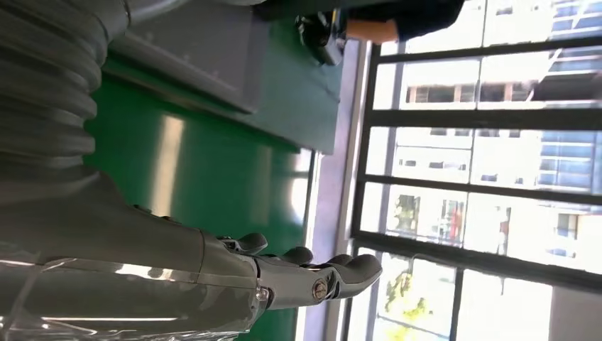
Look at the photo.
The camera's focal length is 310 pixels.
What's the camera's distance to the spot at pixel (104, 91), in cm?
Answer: Somewhere near 31.4 cm.
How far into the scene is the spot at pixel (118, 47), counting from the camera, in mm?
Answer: That's 269 mm.
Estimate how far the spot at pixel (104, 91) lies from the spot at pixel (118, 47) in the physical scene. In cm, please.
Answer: 6.7 cm
